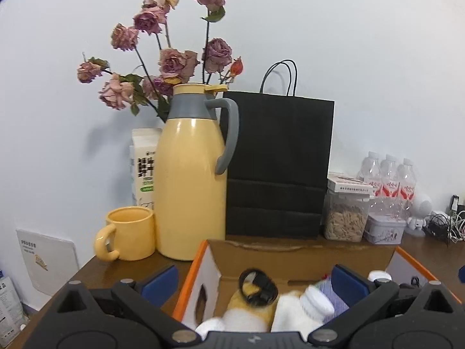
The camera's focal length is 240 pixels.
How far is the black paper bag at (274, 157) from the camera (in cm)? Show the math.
True span ≈ 32.5 cm
Endpoints: (269, 237), (279, 95)
Span in pixels = √((279 − 269)² + (237 − 95)²) = 142 px
Distance = focal length × true span / span in pixels = 240 × 32.5 / 142 = 54.9 cm
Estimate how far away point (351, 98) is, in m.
0.577
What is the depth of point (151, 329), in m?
0.062
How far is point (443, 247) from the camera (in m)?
0.540
